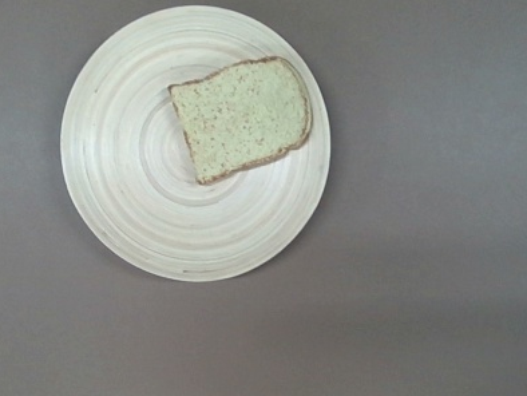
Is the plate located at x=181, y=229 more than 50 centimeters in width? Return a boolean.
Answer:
False
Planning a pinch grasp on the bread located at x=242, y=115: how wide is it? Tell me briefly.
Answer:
Looks like 14.3 centimeters.
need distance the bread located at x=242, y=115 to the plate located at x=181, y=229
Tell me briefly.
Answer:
Roughly 14.8 centimeters.
